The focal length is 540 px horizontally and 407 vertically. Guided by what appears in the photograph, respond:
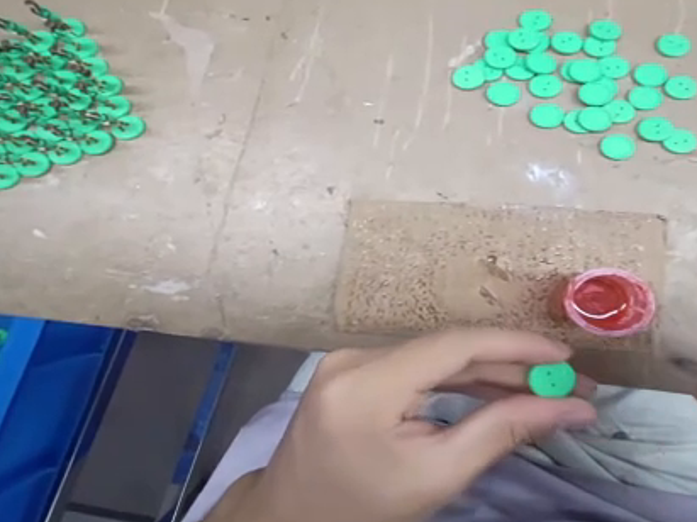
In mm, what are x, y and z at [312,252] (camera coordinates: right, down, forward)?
(-17, -7, 285)

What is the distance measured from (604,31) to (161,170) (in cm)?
26.1

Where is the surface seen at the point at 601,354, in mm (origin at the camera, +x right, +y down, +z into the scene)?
(123, 59, 263)

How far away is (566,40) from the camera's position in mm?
259

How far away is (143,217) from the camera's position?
29.8cm

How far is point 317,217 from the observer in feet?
0.935

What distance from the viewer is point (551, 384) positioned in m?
0.199

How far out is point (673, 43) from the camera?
25.2 cm

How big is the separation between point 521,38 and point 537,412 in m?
0.240

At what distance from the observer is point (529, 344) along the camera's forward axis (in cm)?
18.8

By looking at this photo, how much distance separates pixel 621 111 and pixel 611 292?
0.126m

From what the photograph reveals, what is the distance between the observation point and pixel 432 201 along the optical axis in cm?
27.2

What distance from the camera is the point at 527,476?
35.5 centimetres

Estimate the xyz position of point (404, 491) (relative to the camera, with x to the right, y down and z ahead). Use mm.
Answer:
(20, 95, 193)

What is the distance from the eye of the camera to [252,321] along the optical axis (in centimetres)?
29.0
